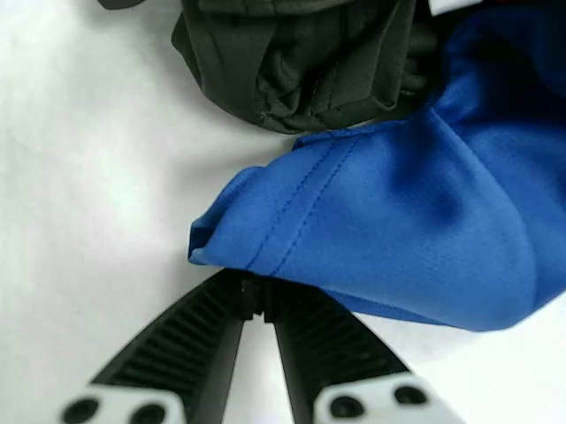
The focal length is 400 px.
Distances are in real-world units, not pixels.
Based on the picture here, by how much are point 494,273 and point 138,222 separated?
108 mm

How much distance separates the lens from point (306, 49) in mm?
115

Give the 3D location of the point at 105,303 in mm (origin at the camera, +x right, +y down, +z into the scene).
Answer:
(-56, 33, 136)

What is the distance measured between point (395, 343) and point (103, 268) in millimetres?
102

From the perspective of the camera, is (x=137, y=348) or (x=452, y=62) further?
(x=452, y=62)

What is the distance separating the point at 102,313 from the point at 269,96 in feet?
0.296

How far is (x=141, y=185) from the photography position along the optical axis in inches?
5.49

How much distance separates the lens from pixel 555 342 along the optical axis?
13.2cm

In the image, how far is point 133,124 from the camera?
14.2 centimetres

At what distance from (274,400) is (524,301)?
80 millimetres

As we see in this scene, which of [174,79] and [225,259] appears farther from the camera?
[174,79]

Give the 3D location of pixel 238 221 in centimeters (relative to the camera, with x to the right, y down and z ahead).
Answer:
(-0.9, 0.4, 10.2)

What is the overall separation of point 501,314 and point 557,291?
0.68 inches

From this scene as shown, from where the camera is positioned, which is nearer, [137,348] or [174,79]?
[137,348]

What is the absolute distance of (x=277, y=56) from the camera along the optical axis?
116 millimetres

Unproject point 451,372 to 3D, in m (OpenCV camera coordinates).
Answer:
(0.058, 0.054, 0.132)

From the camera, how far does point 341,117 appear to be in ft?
0.410

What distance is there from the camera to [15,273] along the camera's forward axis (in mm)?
139

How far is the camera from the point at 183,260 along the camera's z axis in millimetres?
138

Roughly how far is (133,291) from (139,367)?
5.7 cm

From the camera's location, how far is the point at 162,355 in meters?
0.087
